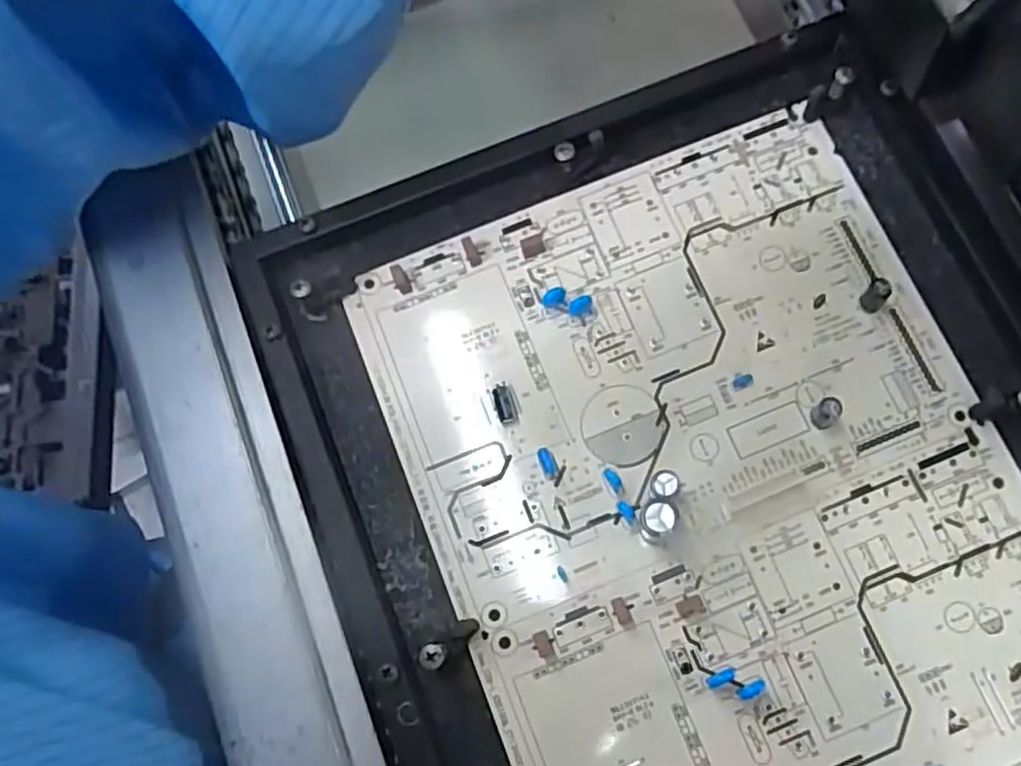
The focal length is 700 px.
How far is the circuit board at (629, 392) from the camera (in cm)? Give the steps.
Endpoints: (417, 508), (928, 312)
Actual size ≈ 19.8 cm
Apparent size = √((928 − 417)² + (508 − 312)²) = 547 px
Distance = focal length × actual size ÷ apparent size = 700 × 19.8 ÷ 547 = 25.3 cm
